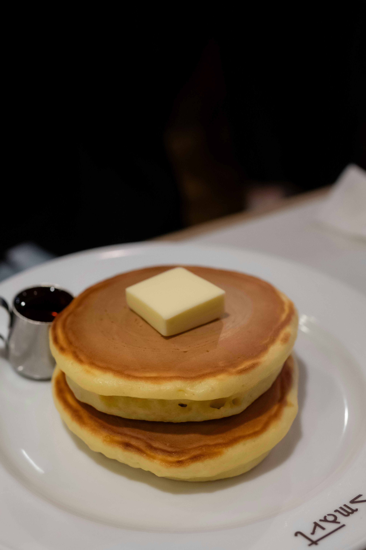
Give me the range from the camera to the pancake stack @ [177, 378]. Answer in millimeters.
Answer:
Its depth is about 273 mm.
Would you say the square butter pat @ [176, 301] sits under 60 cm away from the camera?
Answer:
yes
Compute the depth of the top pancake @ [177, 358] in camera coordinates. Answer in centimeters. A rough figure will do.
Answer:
It's about 29 cm away.
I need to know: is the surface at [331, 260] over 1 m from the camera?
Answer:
no
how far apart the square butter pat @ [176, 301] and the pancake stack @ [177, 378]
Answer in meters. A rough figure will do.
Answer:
About 0.05 m, straight-line.
